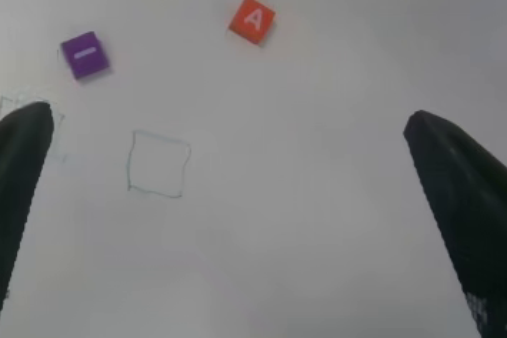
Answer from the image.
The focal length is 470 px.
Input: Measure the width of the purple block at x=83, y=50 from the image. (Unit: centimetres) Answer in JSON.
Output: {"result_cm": 2.9}
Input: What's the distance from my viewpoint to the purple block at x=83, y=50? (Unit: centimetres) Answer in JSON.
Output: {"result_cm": 37.6}
